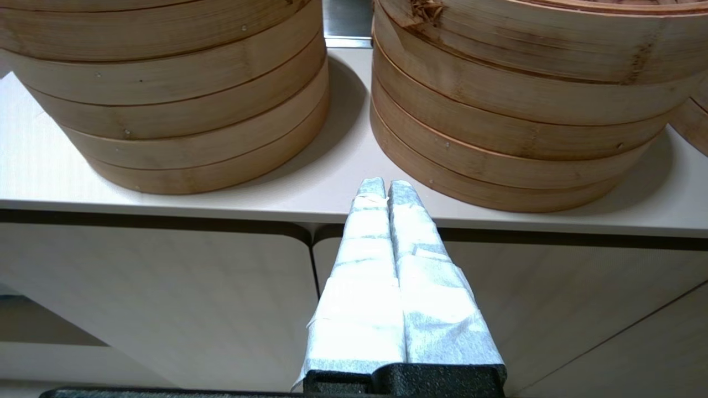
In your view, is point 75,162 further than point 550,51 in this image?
Yes

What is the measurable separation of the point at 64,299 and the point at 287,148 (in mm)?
401

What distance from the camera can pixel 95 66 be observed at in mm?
215

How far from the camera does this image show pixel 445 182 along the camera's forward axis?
0.307 metres

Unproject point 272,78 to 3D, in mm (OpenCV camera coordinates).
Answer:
(-62, -94, 266)

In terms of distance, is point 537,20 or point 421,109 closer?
point 537,20

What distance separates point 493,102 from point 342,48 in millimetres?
299

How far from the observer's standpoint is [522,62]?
20.8 cm

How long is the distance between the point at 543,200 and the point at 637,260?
11.7 centimetres

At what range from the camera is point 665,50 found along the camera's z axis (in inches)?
7.59

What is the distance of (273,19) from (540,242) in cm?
28.3

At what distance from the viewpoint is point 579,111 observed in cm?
22.5

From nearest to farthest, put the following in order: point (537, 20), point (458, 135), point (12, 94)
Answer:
1. point (537, 20)
2. point (458, 135)
3. point (12, 94)

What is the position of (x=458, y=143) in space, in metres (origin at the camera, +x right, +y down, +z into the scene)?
(0.078, -0.046, 0.271)

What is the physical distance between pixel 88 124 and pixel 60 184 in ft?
0.365

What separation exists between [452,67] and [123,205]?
0.962ft

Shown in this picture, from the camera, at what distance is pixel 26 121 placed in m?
0.383

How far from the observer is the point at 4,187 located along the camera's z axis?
1.062 ft

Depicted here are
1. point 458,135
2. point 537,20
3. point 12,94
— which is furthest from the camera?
point 12,94

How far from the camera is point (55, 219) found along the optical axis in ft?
1.097

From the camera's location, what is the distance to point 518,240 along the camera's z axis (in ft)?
1.054

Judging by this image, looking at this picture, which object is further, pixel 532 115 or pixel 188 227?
pixel 188 227

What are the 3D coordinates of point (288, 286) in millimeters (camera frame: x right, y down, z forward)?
(-74, 90, 400)
